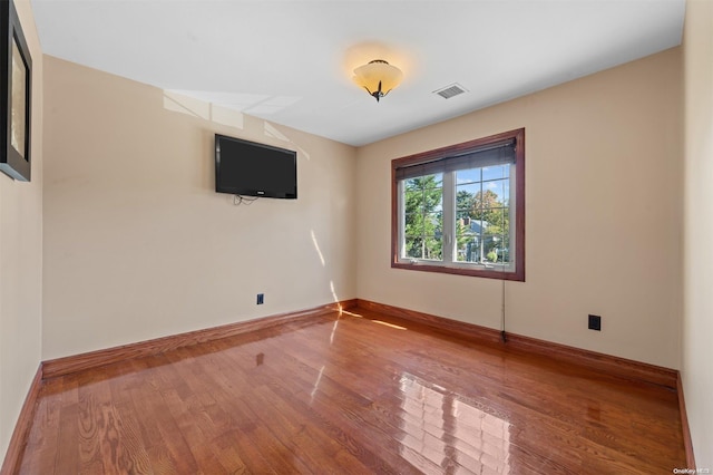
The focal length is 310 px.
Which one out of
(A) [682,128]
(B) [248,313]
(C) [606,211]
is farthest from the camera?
(B) [248,313]

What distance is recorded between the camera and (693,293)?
1.55 m

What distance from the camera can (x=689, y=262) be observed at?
1.72m

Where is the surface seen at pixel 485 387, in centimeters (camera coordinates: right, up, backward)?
(91, -107, -222)

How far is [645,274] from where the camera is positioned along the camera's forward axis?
2.34 meters

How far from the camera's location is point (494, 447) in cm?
159

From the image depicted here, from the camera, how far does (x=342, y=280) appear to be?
453cm

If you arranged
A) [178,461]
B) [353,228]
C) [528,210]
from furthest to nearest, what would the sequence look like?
[353,228] → [528,210] → [178,461]

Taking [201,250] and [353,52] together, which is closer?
[353,52]

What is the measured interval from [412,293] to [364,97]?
2363mm

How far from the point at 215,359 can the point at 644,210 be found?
363cm

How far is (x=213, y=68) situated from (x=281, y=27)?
33.2 inches

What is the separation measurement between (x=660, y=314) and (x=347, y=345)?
8.15 ft

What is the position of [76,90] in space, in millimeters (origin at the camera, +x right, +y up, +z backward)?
(-2220, 1161, -2475)

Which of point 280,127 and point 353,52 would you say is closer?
point 353,52

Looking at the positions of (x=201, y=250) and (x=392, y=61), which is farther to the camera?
(x=201, y=250)

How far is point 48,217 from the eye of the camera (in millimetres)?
2371

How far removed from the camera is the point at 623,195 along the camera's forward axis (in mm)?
2438

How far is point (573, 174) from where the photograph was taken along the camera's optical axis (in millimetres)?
2699

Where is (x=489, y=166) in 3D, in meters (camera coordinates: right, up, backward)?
(1.41, 0.75, -3.31)

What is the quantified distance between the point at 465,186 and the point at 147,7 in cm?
311

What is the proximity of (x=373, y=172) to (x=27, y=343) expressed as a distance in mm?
3803

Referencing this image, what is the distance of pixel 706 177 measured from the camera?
3.85 ft
